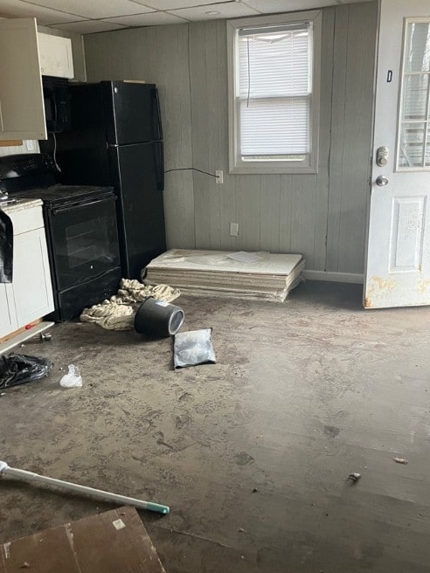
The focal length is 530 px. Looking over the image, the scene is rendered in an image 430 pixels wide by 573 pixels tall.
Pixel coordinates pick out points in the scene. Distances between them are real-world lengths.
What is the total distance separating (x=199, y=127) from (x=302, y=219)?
1.28 metres

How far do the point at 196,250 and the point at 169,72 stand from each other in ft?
5.44

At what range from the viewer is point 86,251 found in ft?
13.7

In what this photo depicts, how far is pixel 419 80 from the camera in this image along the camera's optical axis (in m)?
3.73

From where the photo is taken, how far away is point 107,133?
4343 millimetres

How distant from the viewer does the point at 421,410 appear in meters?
2.74

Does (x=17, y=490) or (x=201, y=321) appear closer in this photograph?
(x=17, y=490)

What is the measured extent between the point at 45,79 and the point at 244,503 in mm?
3446

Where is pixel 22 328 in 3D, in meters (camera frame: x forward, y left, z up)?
(3.86, 1.41, -0.31)

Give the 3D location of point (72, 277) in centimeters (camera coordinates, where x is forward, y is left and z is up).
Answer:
(408, 110, 7)

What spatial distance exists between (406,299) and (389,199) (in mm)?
778

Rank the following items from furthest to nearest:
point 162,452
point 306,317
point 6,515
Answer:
point 306,317
point 162,452
point 6,515

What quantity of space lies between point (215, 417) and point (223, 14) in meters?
3.28

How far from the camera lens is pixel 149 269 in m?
4.77

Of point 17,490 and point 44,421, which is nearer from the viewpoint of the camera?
point 17,490

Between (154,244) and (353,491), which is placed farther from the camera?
(154,244)

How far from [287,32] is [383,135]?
52.0 inches

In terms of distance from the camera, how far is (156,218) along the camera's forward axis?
5.08 meters

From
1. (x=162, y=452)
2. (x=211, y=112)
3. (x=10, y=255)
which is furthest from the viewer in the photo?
(x=211, y=112)

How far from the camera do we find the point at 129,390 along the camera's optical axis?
3.03m

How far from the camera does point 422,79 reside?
12.2 ft

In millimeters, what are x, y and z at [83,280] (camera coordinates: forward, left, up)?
(4192, 1043, 46)

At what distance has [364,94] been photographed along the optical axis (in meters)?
4.31
